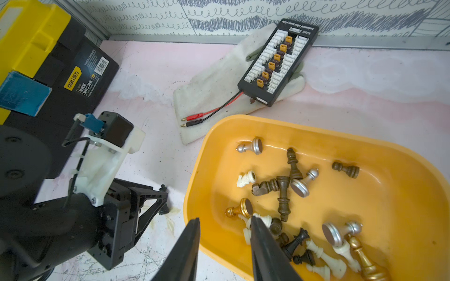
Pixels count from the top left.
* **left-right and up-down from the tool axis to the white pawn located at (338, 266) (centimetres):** right by 12.8, then down by 11.1
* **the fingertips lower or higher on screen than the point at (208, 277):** higher
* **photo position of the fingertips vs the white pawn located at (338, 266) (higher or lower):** higher
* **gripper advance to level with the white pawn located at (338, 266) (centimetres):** 3.5
